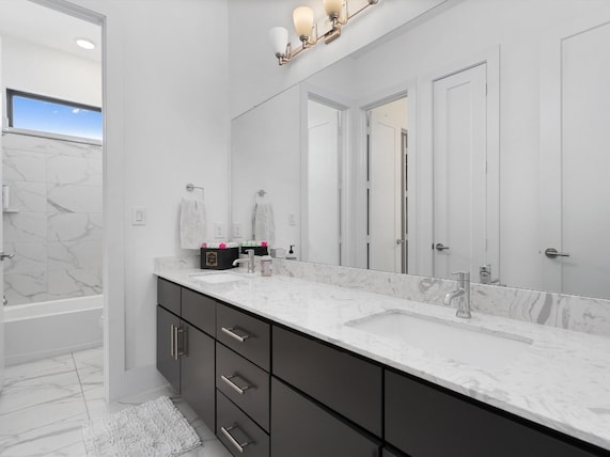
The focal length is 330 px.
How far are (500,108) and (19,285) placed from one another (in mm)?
3845

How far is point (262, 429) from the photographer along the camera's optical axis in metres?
1.12

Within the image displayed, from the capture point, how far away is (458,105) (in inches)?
45.4

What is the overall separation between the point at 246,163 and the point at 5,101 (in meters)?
2.45

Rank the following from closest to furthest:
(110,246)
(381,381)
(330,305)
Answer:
(381,381) < (330,305) < (110,246)

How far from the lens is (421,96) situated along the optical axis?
49.8 inches

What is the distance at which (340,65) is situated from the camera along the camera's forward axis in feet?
5.34

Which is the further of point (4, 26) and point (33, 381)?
point (4, 26)

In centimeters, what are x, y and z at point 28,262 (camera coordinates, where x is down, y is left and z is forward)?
(30, 250, 308)

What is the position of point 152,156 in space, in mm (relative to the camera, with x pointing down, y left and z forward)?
(-459, 968, 2133)

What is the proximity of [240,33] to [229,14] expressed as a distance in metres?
0.27

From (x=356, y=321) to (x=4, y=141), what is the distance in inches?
140

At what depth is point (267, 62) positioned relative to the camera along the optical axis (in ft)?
6.98

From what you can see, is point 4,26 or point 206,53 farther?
point 4,26

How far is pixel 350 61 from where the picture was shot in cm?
156

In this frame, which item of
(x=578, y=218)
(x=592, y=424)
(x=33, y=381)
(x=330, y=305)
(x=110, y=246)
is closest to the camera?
(x=592, y=424)

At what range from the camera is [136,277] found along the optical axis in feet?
6.80

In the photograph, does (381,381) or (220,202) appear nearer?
(381,381)

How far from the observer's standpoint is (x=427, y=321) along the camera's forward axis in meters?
1.05

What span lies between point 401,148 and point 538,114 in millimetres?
482

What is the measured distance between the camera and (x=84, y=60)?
343cm

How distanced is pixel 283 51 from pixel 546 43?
1368 millimetres

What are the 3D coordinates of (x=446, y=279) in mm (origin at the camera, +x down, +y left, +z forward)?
(185, -515, 1185)
